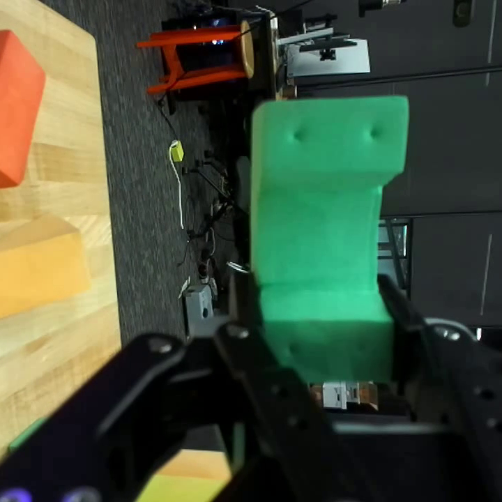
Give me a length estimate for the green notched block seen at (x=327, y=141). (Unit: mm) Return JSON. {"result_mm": 79}
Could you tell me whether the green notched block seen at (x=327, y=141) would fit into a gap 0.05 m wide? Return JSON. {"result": true}
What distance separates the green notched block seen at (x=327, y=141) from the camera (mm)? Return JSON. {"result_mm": 139}
